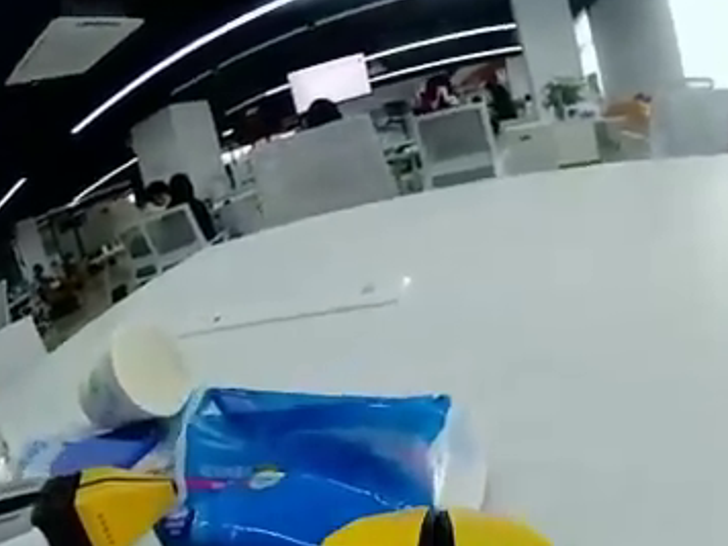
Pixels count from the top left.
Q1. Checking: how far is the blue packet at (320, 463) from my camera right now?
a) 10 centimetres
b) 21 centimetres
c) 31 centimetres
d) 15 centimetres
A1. d

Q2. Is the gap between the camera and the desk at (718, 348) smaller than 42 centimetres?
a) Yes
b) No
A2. a

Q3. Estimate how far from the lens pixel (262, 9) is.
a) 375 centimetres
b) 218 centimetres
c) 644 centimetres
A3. a

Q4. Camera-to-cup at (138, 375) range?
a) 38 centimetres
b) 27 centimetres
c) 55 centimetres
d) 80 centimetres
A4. b

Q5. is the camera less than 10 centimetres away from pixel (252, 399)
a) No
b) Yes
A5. a

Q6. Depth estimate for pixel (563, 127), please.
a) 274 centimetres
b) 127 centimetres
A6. a

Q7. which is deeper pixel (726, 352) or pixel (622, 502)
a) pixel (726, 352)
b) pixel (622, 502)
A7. a

